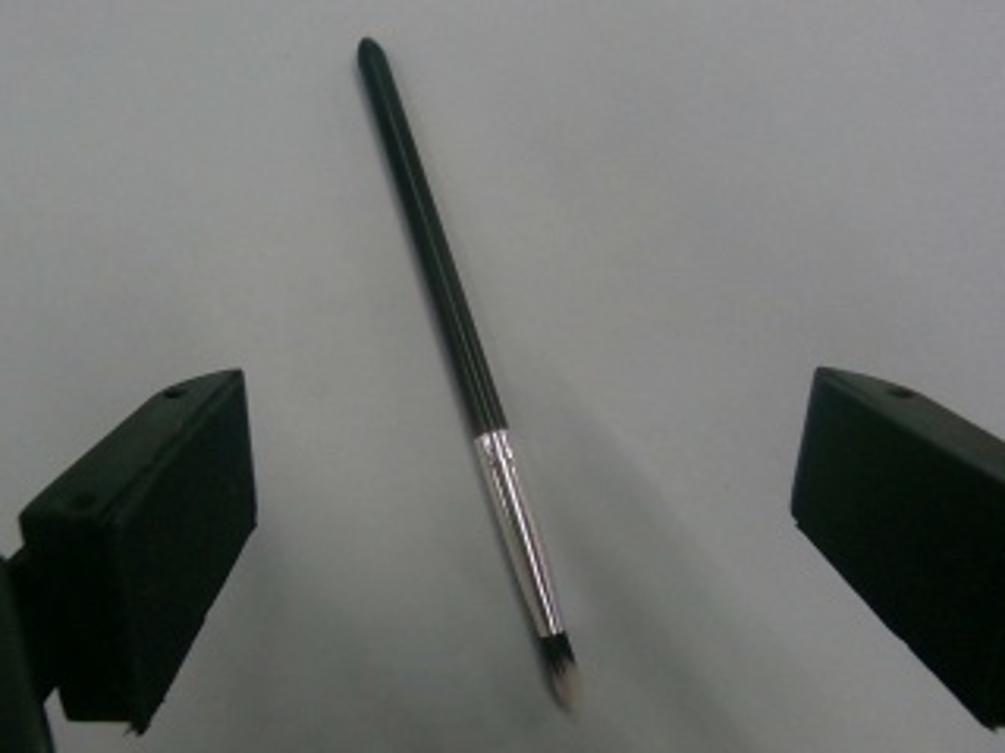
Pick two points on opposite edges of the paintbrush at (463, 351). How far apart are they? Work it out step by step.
Real size: about 15.3 cm
Edge pixels: (372, 42), (567, 698)
Size in the image = sqrt((567 - 372)^2 + (698 - 42)^2) = 684 px
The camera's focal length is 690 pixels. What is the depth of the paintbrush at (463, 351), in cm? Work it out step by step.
Depth = focal length * real size / size in the image = 690 * 15.3 / 684 = 15.4 cm
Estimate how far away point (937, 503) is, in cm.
7.2
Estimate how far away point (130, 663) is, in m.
0.07
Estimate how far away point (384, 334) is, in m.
0.15
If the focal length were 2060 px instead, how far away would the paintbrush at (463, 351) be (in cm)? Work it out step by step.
Depth = focal length * real size / size in the image = 2060 * 15.3 / 684 = 46.1 cm
